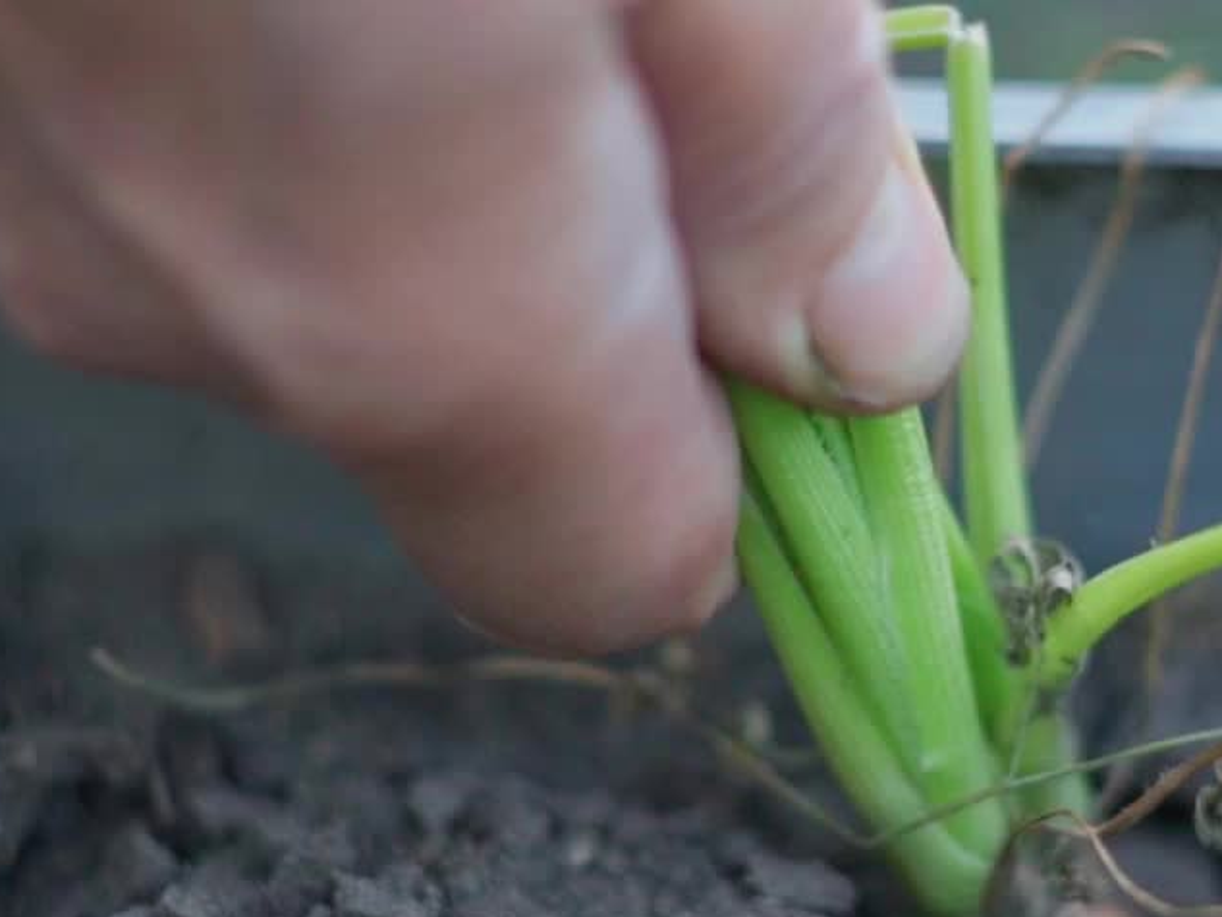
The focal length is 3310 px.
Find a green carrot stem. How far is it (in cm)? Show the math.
Pixel: (989, 313)
Opposite edges: (970, 26), (995, 555)
Apparent size = sqrt((995 - 970)^2 + (555 - 26)^2) = 530 px
True size ≈ 4.3 cm
Distance = focal length * true size / apparent size = 3310 * 4.3 / 530 = 26.9 cm
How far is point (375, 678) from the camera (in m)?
0.302
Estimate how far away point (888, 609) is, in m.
0.262
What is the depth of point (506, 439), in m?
0.214
